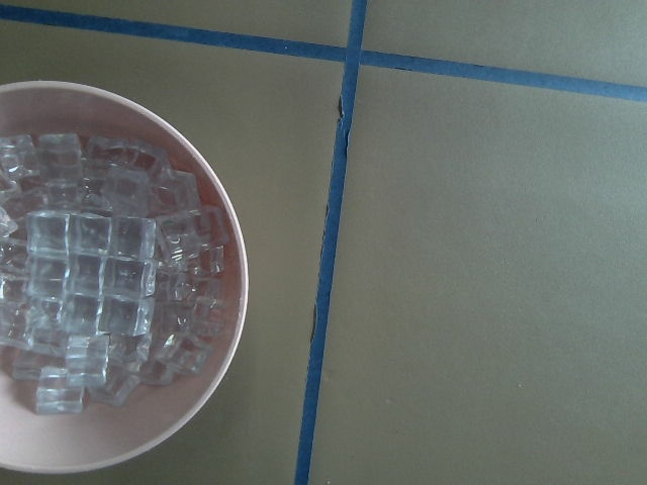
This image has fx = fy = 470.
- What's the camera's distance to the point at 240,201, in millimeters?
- approximately 332 mm
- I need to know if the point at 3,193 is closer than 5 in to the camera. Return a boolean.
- false
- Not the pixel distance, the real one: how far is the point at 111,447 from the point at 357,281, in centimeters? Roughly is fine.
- approximately 18 cm
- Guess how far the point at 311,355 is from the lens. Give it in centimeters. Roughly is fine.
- approximately 34 cm
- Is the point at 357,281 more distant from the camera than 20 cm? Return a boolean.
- true
